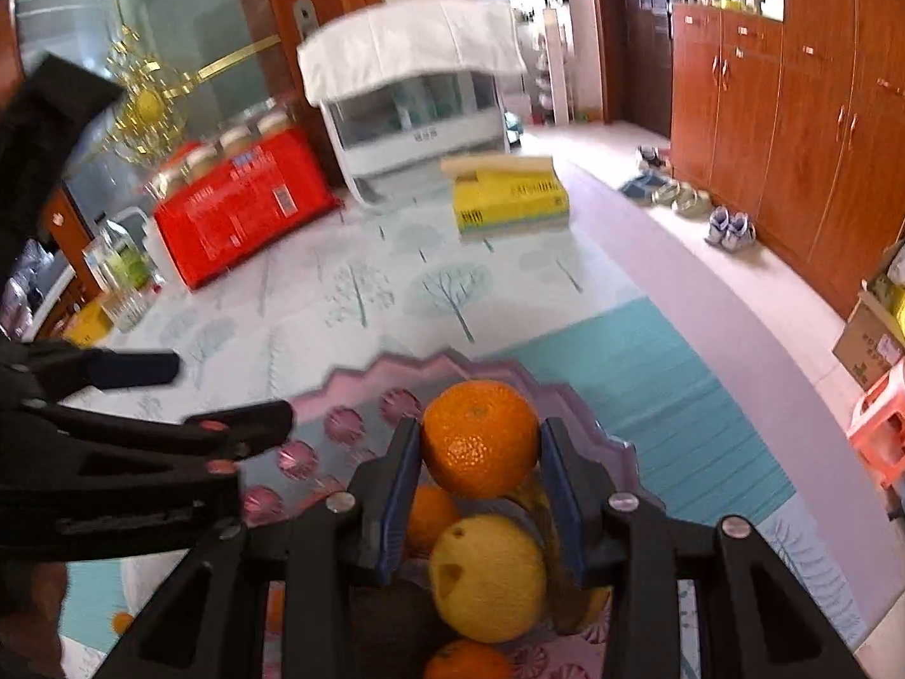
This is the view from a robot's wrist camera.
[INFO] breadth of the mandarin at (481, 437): 3.4 cm.
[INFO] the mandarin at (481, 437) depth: 10.4 cm.
